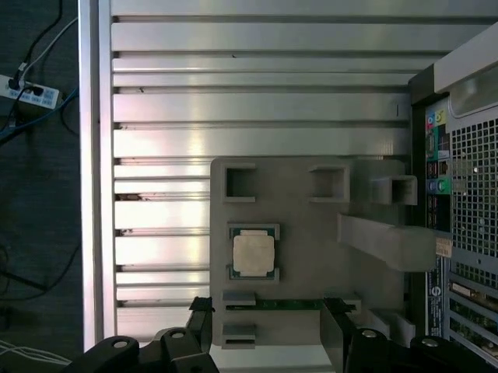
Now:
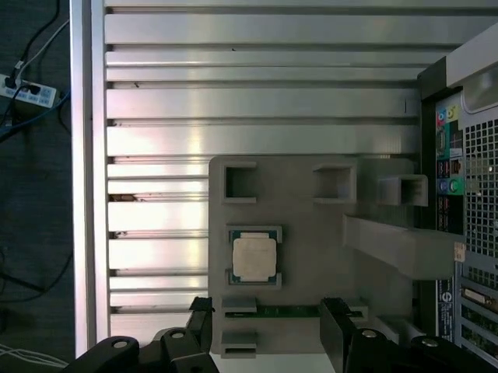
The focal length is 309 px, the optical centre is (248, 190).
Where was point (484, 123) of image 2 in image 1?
[468, 127]
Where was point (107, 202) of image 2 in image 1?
[114, 201]
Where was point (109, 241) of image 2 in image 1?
[115, 238]
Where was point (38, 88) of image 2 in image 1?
[41, 89]
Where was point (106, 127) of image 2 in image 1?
[113, 130]
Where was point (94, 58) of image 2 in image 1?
[101, 65]
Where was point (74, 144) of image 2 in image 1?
[82, 146]
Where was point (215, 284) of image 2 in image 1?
[216, 279]
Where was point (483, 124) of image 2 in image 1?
[467, 128]
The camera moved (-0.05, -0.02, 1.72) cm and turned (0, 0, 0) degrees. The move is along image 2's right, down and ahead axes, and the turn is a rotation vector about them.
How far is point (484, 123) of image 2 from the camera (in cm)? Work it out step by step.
In image 1: (468, 127)
Lens distortion: small
With the camera's turn undone = (468, 127) rotated by (0, 0, 0) degrees = (468, 127)
Parallax in x = 468 − 484 = -16 px
Pixels from centre = 468 − 248 = 220 px
Depth = (focal length × move right − pixels from centre × move ahead) / parallax = (309 × (-0.05) − 220 × 1.72) / (-16) = (-15.45 − 378.4) / (-16) = -393.85 / (-16) = 24.6 cm
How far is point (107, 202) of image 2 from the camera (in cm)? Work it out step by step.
In image 1: (114, 201)
Lens distortion: small
With the camera's turn undone = (114, 201) rotated by (0, 0, 0) degrees = (114, 201)
Parallax in x = 114 − 107 = 7 px, too small to triangulate
Depth ≈ 32.5 cm
